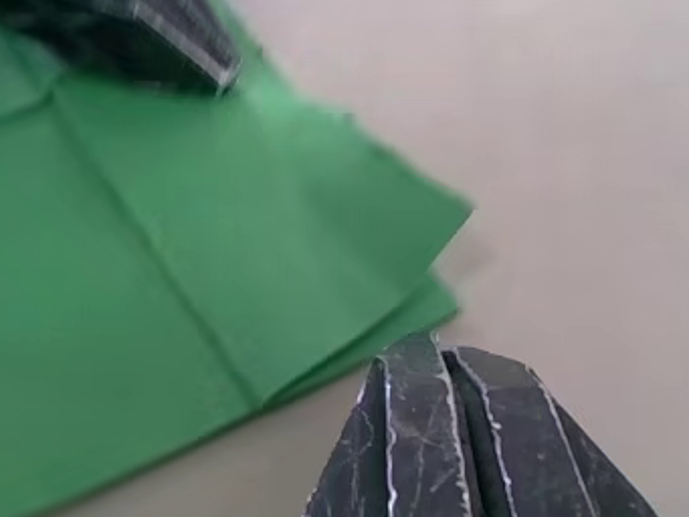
Query: Tell me how far into the scene point column 326, row 67 sits, measured from the camera.
Result: It's about 14.4 cm away.
Query: depth of point column 130, row 47
Result: That's 13.7 cm.
Query: Check which of point column 386, row 348 and point column 277, row 164 is farther from the camera.
Result: I think point column 277, row 164.
Query: How far does point column 277, row 164 sit from point column 386, row 348?
Result: Straight line: 4.3 cm.
Query: What's the distance between point column 130, row 47 and point column 259, row 281?
Result: It comes to 5.0 cm.
Query: depth from camera for point column 382, row 400
Result: Close to 8.2 cm.
Query: What's the distance from my viewpoint to point column 176, row 423?
Result: Approximately 10.5 cm.
